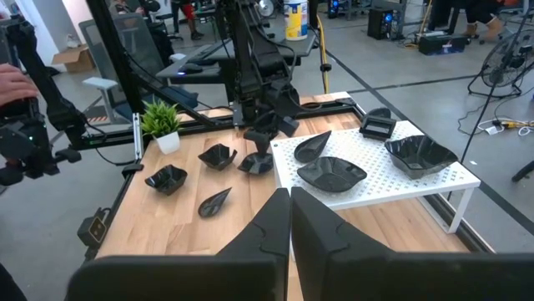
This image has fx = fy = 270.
What are the coordinates, in centimeters, of the small green plant in a camera-centered frame with axes x right, y down, z forward?
(-30.2, -8.0, 78.7)
